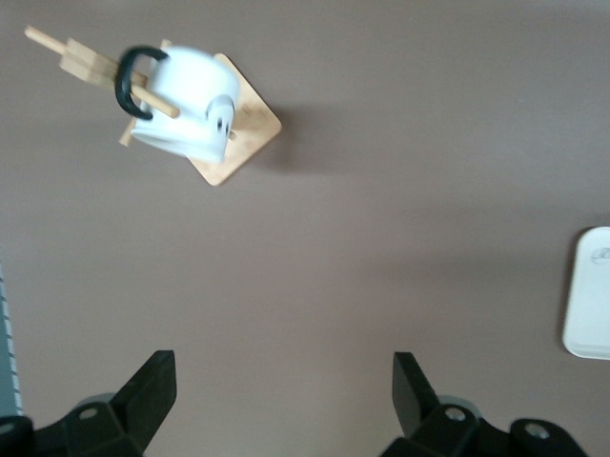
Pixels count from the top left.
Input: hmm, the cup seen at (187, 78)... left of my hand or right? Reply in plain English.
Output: To center on the cup seen at (187, 78), the arm must translate left.
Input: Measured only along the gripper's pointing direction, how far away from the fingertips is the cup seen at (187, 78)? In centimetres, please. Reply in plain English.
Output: Ignoring sideways offset, the cup seen at (187, 78) is ahead of the fingertips along the tool axis by 18.6 cm.
